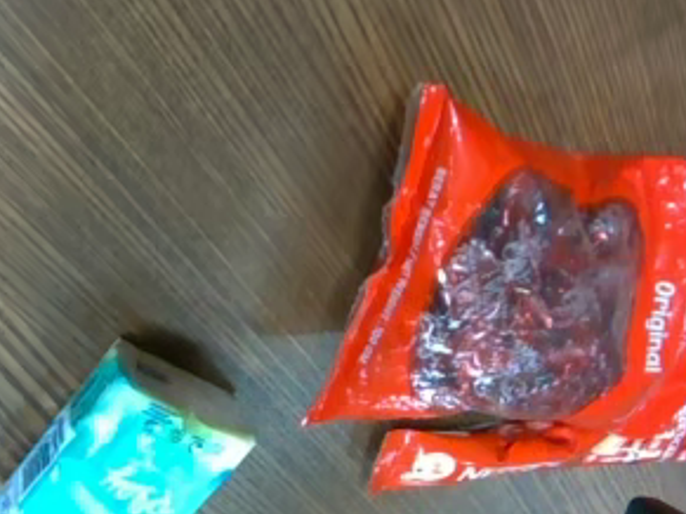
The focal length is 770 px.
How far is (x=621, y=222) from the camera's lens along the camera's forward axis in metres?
0.244

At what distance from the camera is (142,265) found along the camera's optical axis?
0.226 meters

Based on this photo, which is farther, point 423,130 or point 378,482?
point 378,482

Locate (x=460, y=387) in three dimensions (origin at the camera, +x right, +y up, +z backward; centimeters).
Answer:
(3.5, -4.0, -23.8)

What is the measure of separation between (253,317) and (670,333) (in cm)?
13.6

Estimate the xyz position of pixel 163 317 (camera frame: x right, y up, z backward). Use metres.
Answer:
(-0.057, -0.019, -0.237)

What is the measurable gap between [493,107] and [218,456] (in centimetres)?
13.7

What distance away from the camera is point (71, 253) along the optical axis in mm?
217

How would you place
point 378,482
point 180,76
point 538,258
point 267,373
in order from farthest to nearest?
point 378,482 → point 267,373 → point 538,258 → point 180,76

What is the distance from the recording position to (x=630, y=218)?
0.246 m

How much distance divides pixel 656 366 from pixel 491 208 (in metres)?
0.092

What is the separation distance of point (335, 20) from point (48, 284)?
0.368 ft

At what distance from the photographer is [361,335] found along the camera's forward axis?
22.8 cm

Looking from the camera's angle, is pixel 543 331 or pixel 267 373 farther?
pixel 267 373

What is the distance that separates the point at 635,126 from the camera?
266 millimetres

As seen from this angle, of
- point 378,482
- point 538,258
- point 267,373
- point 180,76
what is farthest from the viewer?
point 378,482

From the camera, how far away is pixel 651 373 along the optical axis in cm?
26.7

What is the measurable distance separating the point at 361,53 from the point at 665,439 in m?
0.215

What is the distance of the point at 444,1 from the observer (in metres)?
0.221

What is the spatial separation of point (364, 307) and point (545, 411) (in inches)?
2.89

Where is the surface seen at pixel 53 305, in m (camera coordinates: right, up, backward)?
(-0.088, -0.015, -0.222)

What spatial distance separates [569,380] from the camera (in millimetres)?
249
